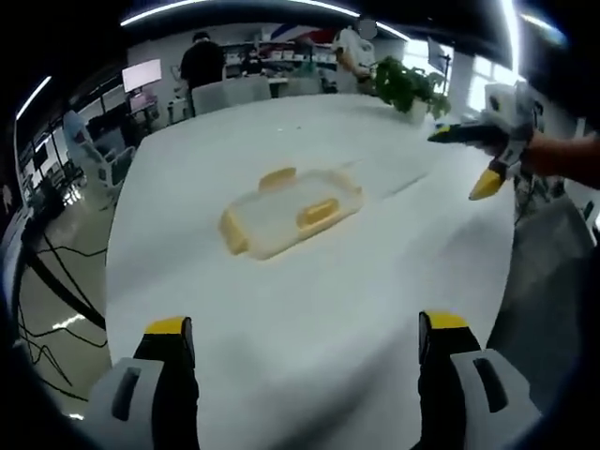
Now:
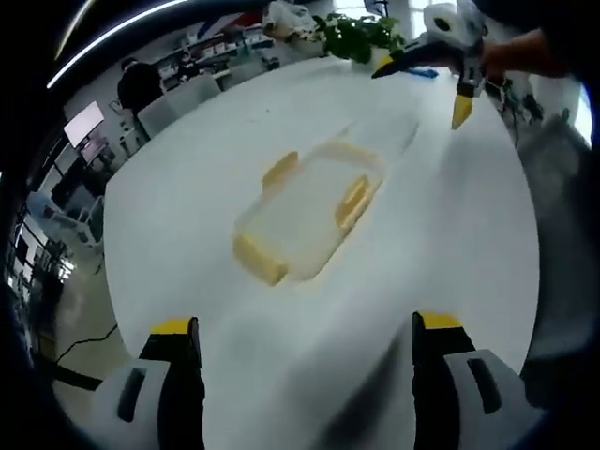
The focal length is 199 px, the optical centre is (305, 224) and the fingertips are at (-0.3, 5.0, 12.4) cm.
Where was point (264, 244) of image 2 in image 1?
[242, 225]
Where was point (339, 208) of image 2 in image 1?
[301, 215]
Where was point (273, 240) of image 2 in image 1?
[249, 224]
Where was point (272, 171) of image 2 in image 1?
[270, 175]
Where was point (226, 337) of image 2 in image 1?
[182, 280]
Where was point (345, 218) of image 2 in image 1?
[306, 226]
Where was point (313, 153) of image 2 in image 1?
[310, 173]
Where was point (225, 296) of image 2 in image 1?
[196, 252]
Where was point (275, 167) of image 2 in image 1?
[273, 173]
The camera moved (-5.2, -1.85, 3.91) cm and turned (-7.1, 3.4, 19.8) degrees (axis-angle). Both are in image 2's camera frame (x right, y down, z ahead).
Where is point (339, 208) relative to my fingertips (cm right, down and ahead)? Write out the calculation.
Match in image 1: (301, 215)
Lens distortion: small
Corrected for the turn = (301, 215) rotated by (7.1, -3.4, -19.8) degrees = (282, 194)
Disparity in x = 282 - 339 = -57 px
Pixels from centre = 282 - 305 = -23 px
Depth = (focal length × move right - pixels from centre × move ahead) / disparity = (199 × (-5.2) - (-23) × 3.91) / (-57) = (-1034.8 - (-89.93)) / (-57) = -944.87 / (-57) = 16.6 cm
Right of the camera = (x - centre x) × depth / focal length = (339 - 305) × 16.6 / 199 = 2.8 cm
Down from the camera = (y - centre y) × depth / focal length = (208 - 224) × 16.6 / 199 = -1.3 cm
From the fingertips = (right, down, depth) - fingertips = (2.8, -1.3, 16.6) - (-0.3, 5.0, 12.4) = (3.1, -6.3, 4.2) cm
Between the fingers? no
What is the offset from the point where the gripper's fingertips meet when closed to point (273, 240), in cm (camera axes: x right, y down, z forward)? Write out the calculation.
Match in image 1: (249, 224)
Lens distortion: small
Corrected for the turn = (249, 224) rotated by (7.1, -3.4, -19.8) degrees = (235, 221)
Disparity in x = 235 - 273 = -38 px
Pixels from centre = 235 - 305 = -70 px
Depth = (focal length × move right - pixels from centre × move ahead) / disparity = (199 × (-5.2) - (-70) × 3.91) / (-38) = (-1034.8 - (-273.7)) / (-38) = -761.1 / (-38) = 20.0 cm
Right of the camera = (x - centre x) × depth / focal length = (273 - 305) × 20.0 / 199 = -3.2 cm
Down from the camera = (y - centre y) × depth / focal length = (240 - 224) × 20.0 / 199 = 1.6 cm
From the fingertips = (right, down, depth) - fingertips = (-3.2, 1.6, 20.0) - (-0.3, 5.0, 12.4) = (-2.9, -3.4, 7.6) cm
Between the fingers? no
